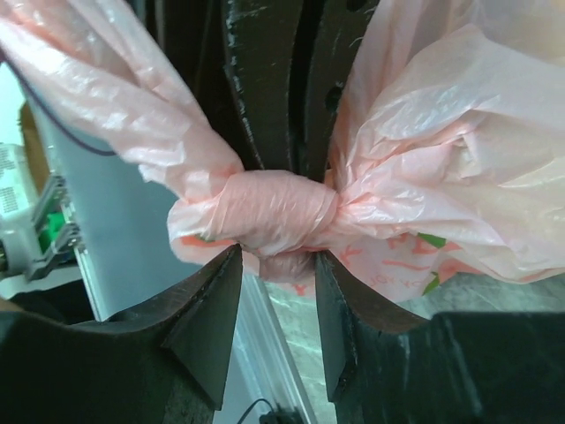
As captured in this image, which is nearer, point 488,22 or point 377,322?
point 377,322

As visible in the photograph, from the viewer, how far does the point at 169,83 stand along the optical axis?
103mm

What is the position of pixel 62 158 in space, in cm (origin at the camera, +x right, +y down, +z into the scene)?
(-52.5, -12.0, 79.5)

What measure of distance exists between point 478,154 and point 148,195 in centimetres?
53.1

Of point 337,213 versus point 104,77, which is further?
point 337,213

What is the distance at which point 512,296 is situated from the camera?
24.2cm

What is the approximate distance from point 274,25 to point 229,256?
78 mm

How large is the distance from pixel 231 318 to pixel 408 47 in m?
0.122

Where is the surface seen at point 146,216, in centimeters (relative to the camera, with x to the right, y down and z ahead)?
(-23.6, 1.1, 56.9)

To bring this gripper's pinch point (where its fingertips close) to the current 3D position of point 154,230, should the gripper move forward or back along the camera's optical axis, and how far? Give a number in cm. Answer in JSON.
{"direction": "forward", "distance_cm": 40.8}

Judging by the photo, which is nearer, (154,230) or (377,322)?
(377,322)

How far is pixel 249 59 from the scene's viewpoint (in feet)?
0.313

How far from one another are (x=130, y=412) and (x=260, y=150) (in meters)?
0.084

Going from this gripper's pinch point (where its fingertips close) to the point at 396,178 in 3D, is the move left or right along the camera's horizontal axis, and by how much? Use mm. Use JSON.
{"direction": "right", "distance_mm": 40}

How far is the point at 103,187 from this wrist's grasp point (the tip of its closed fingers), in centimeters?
62.7

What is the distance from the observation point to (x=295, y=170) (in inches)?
5.12

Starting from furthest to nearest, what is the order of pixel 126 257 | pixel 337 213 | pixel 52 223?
pixel 52 223
pixel 126 257
pixel 337 213

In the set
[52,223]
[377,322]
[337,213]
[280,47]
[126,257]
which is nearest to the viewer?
[377,322]

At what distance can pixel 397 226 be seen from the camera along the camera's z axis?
0.114m

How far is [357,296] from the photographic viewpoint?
0.090 m

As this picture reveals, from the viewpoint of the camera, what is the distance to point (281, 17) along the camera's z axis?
0.299ft

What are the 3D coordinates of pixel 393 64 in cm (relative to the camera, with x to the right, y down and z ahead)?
(4.0, -5.6, 13.2)

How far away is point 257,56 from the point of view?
96 millimetres

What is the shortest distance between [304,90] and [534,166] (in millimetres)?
74

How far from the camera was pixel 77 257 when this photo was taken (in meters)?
0.794

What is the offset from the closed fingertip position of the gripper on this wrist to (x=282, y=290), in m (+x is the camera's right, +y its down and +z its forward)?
(-0.002, 0.071, 0.240)

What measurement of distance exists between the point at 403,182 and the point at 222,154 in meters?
0.059
